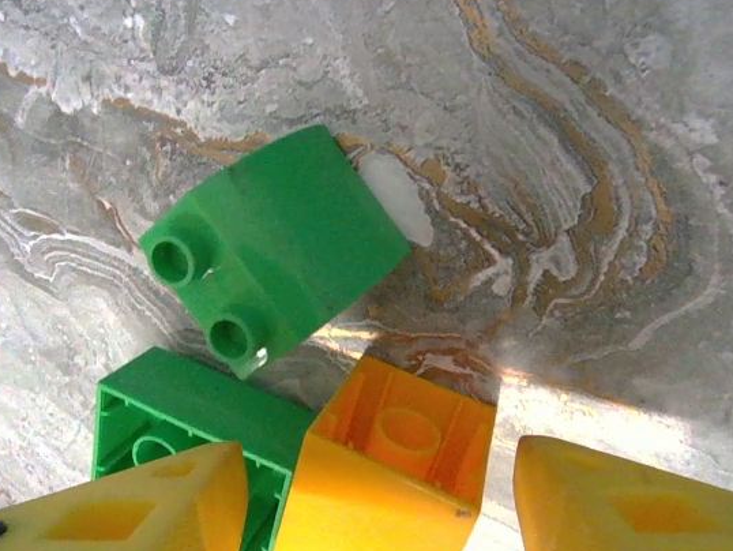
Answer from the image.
What depth would a depth sensor at the camera report for the small orange plastic brick seen at (387,475)? 8.8 centimeters
Tell me the distance between the marbled tabletop seen at (591,141) and the surface at (299,210). 5.3 centimeters
Can you tell how far the marbled tabletop seen at (591,141) is from the camera? 9.2 centimeters
Find the depth of the surface at (299,210). 9.4 centimeters
what is distance of the surface at (698,40) to the camera 8.3 centimeters
How far is it from the surface at (698,40) over to the small orange plastic brick seen at (387,475)? 8.7 centimeters
Where along the depth axis is the surface at (458,190), counting from the camera? 10.2 centimeters
